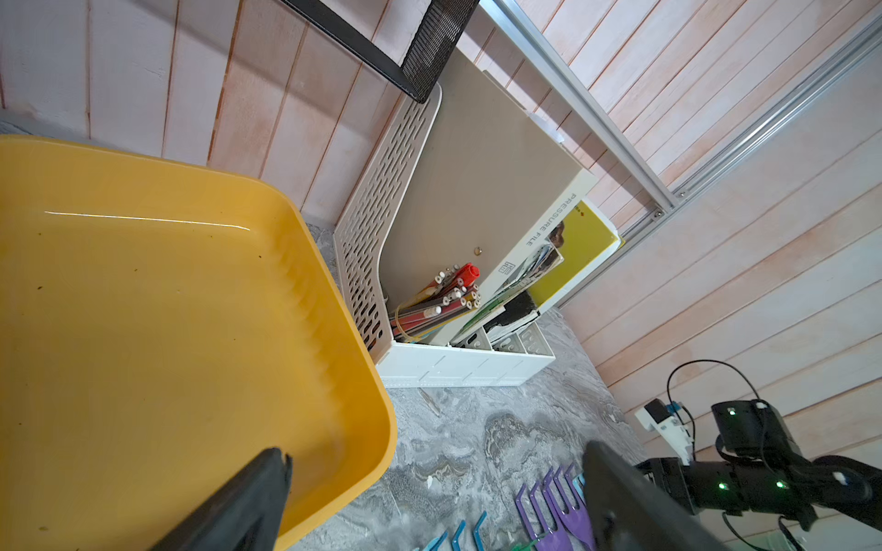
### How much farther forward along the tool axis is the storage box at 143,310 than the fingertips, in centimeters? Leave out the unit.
17.8

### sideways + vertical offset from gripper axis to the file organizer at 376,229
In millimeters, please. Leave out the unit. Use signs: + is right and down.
(-72, 35)

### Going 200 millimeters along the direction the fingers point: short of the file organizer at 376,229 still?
yes

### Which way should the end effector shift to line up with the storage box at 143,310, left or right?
left

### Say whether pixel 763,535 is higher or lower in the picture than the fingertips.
lower

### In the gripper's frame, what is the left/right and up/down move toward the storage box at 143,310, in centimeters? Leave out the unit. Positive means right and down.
(-26.4, 6.0)

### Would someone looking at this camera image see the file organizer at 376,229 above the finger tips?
yes

